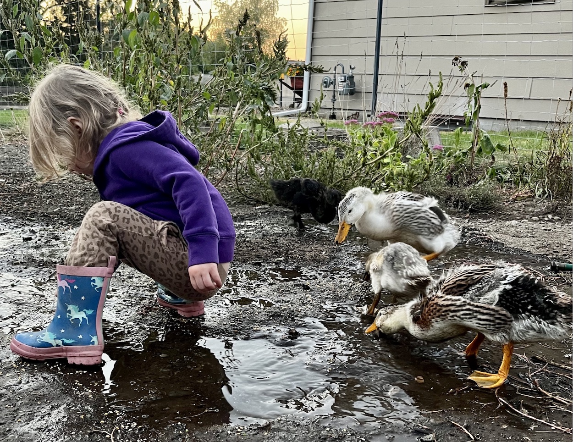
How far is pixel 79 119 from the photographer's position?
2.61 metres

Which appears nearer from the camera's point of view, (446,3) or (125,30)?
(125,30)

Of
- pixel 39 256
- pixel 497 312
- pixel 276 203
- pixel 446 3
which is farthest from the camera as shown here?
pixel 446 3

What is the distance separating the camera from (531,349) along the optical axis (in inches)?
111

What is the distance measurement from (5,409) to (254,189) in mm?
4153

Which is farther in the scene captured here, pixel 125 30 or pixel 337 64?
pixel 337 64

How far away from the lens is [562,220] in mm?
5473

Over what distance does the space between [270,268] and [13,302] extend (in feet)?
5.62

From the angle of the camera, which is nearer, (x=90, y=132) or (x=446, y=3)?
(x=90, y=132)

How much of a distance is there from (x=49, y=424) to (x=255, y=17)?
5.61m

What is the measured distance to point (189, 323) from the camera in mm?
2943

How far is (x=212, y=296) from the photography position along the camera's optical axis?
125 inches

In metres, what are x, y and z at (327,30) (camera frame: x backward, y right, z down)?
(-12.99, 1.00, -4.70)

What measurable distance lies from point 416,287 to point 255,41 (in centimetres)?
332

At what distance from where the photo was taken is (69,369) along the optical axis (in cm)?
241

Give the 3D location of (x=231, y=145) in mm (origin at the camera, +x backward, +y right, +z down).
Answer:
(-6211, -652, -891)

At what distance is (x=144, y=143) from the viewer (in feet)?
8.29

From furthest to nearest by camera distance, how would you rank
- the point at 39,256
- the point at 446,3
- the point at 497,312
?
the point at 446,3 > the point at 39,256 > the point at 497,312

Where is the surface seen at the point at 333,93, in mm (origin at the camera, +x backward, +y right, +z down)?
(-13414, 1187, -3257)

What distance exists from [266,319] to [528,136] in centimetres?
834

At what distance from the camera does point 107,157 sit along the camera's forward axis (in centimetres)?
257

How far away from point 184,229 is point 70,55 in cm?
361

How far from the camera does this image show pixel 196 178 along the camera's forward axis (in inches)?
95.2
